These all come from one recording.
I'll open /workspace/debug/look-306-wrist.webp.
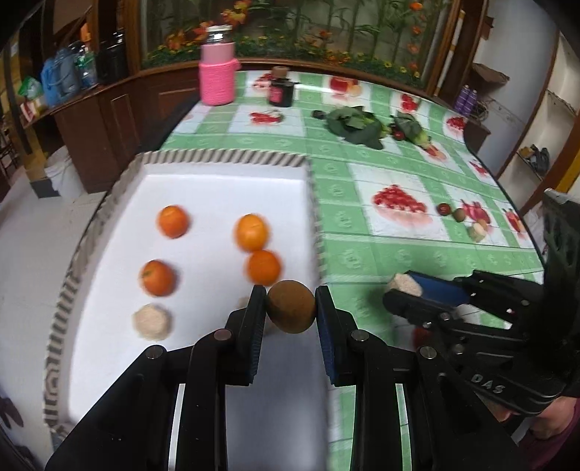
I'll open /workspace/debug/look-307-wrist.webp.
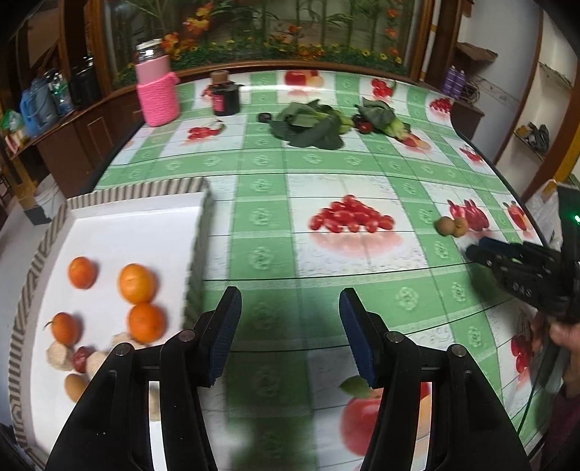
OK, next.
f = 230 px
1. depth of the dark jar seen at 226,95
35.7 cm.
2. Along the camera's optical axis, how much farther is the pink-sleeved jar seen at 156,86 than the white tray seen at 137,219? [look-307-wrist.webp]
9.1 cm.
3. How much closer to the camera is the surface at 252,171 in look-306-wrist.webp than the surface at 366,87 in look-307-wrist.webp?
17.3 cm.
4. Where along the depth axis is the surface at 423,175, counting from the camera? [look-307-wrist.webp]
30.2 cm.
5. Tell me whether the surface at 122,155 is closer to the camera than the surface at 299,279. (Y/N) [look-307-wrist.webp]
N.
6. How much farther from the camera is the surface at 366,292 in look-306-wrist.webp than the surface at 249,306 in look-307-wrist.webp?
3.2 cm.
